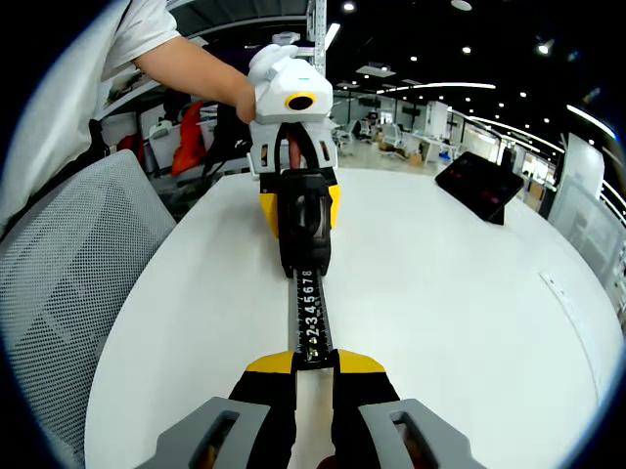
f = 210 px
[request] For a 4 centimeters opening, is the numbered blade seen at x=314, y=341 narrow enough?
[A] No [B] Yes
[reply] [B]
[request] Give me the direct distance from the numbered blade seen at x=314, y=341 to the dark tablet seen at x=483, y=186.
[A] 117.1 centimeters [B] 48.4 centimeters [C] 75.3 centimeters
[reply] [B]
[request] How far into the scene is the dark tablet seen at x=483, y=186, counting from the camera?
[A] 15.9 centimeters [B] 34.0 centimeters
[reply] [B]
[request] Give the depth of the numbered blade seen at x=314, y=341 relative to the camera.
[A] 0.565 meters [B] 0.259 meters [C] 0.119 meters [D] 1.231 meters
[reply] [C]
